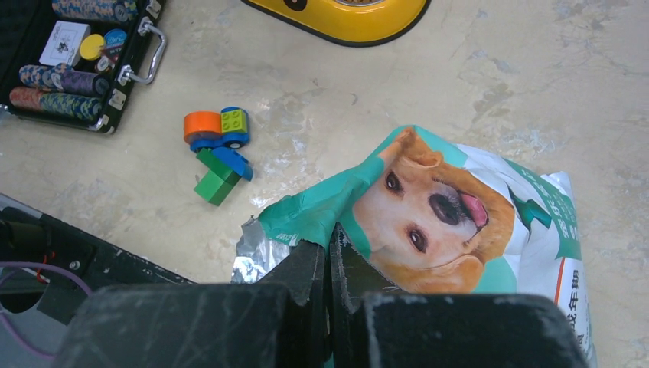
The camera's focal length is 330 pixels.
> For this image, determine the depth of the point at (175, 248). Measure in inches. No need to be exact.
About 19 in.
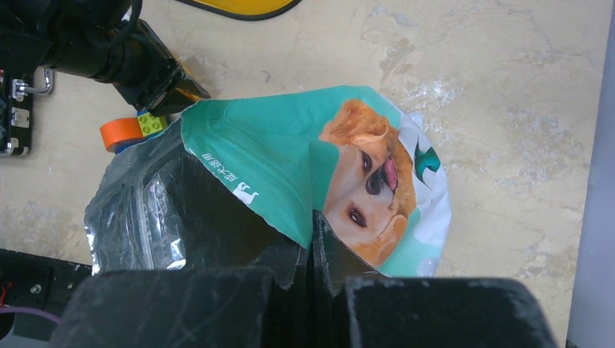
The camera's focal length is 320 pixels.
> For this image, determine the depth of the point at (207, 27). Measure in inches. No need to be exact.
About 19 in.
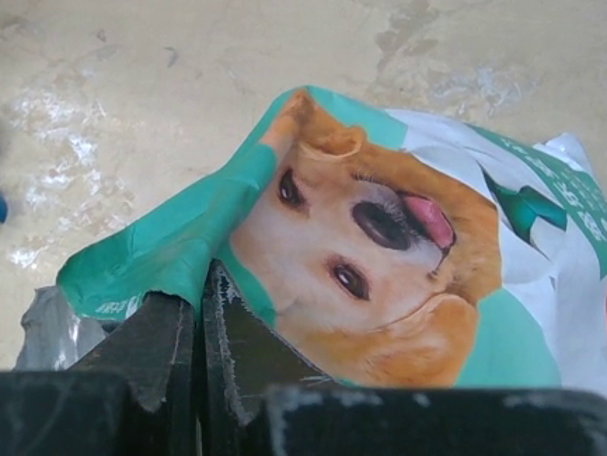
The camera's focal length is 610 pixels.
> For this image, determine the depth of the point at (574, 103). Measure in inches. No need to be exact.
About 19 in.
